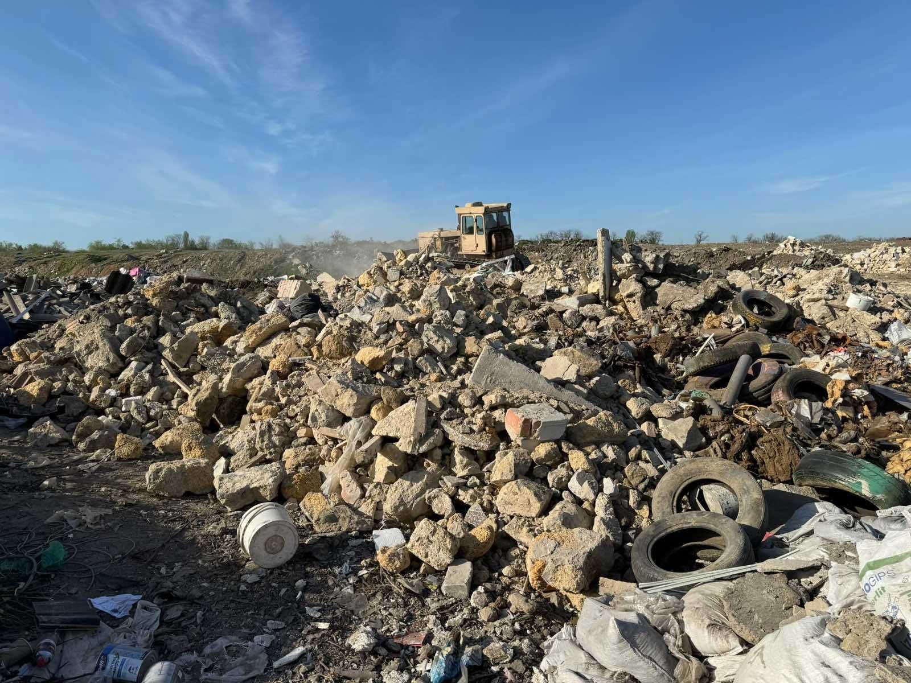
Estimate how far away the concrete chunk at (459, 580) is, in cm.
400.0
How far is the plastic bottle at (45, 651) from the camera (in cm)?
314.1
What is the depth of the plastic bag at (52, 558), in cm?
402.3
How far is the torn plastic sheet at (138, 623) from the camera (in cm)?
346.3
